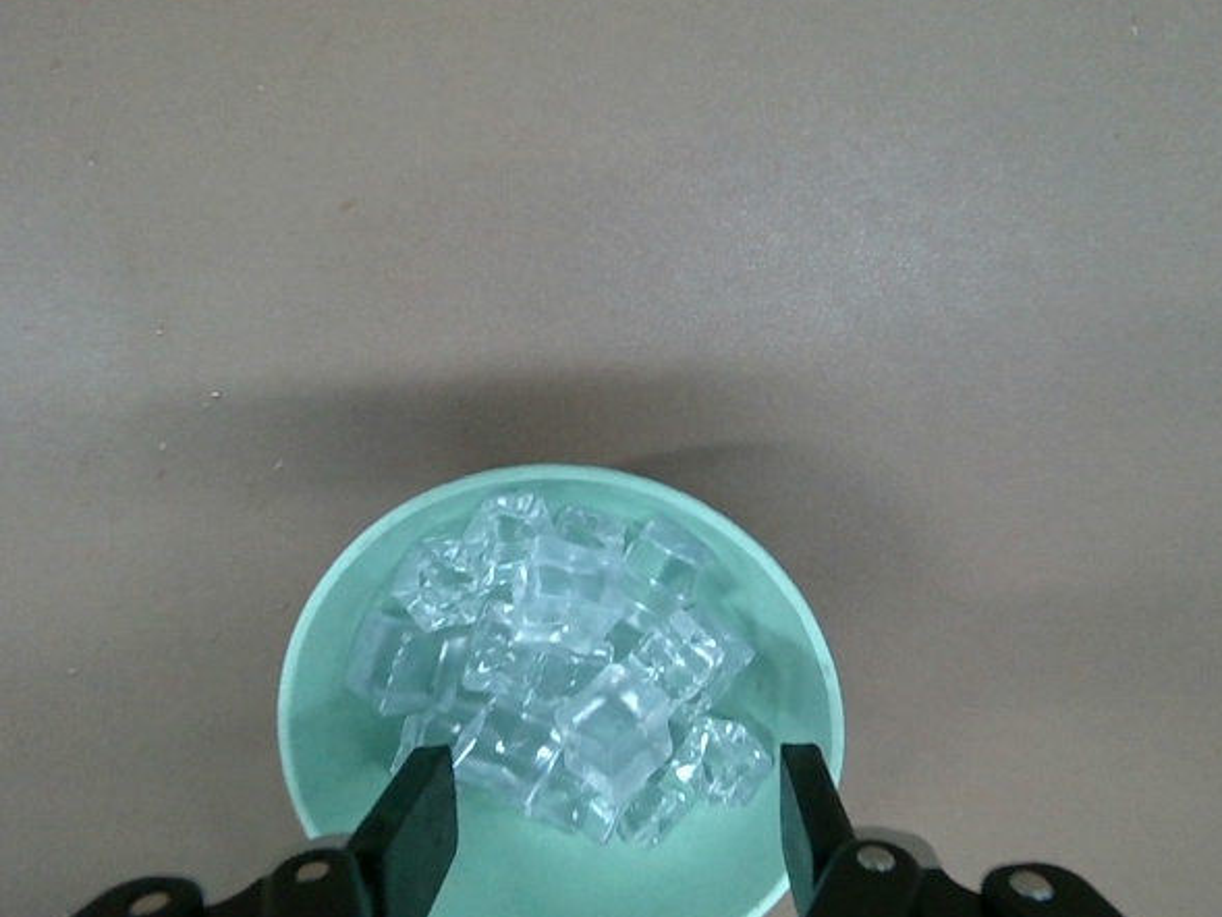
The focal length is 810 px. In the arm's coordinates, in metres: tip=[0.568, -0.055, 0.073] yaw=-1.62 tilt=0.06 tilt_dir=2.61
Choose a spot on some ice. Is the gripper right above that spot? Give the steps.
Ice: pixel (563, 658)
Going straight down, the gripper lands at: (632, 669)
Error right in the image ≈ -0.019 m
Error up in the image ≈ 0.002 m
Image right, in the arm's axes = (cos(yaw), sin(yaw)) = (cos(-1.62), sin(-1.62)) = (-0.049, -0.999)
Image up, in the arm's axes = (-sin(yaw), cos(yaw)) = (0.999, -0.049)
Move = error right × image right + error up × image up = -0.019 × (-0.049, -0.999) + 0.002 × (0.999, -0.049) = (0.003, 0.019) m
Target = tip + move = (0.568, -0.055) + (0.003, 0.019) = (0.571, -0.036) m
Distance to move = √(0.003² + 0.019²) = 0.019 m
Lined up (within 0.02 m)? 0.019 < 0.02, so yes
